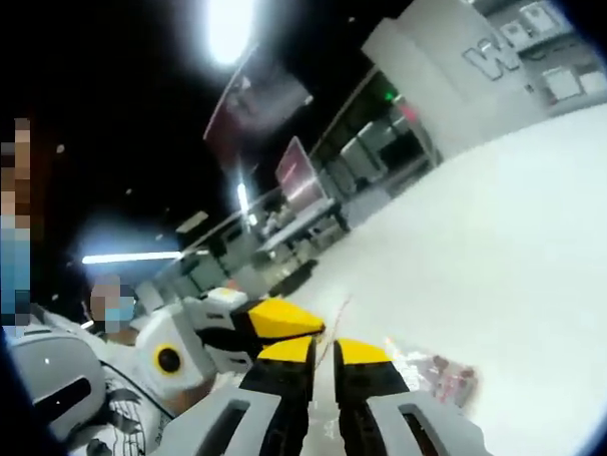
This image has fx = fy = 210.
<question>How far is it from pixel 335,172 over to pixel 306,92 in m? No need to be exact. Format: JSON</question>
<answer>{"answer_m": 4.6}</answer>
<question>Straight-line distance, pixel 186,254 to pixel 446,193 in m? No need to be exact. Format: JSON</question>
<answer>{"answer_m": 5.4}</answer>
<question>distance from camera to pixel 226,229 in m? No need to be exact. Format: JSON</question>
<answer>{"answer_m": 4.9}</answer>
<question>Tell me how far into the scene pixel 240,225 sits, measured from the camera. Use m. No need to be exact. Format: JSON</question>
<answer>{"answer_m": 5.0}</answer>
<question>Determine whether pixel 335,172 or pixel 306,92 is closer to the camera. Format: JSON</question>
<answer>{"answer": "pixel 306,92"}</answer>
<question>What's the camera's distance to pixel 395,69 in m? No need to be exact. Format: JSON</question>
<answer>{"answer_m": 2.3}</answer>
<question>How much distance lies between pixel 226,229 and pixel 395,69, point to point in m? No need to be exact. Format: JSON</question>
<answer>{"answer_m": 4.8}</answer>
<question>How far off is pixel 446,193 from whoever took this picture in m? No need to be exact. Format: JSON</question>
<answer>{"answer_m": 0.5}</answer>
